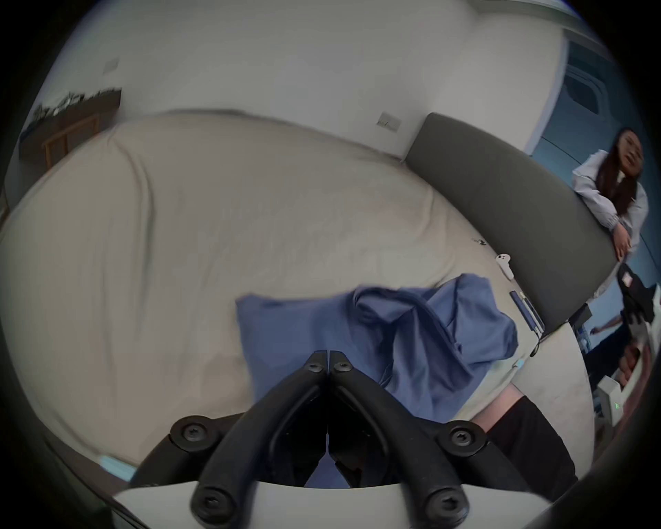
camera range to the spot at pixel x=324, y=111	103 centimeters
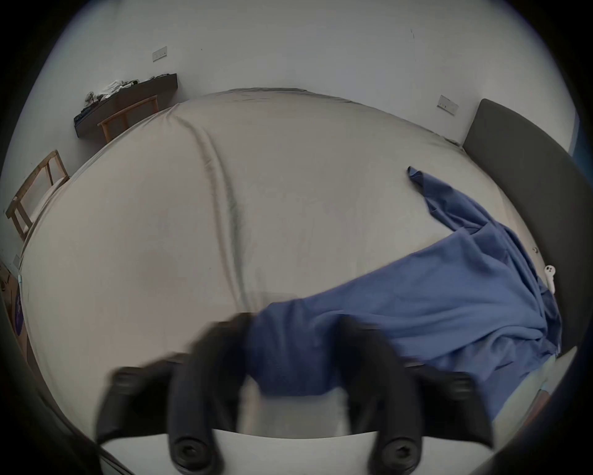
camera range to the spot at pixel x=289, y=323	12 centimeters
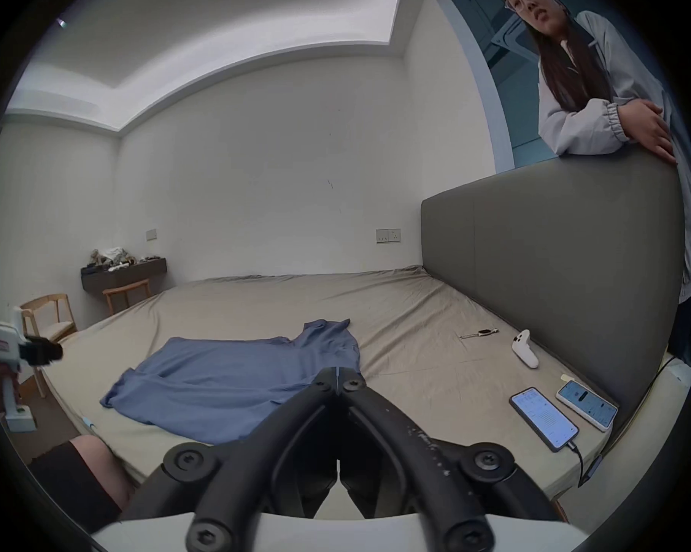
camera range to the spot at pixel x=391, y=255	155 centimeters
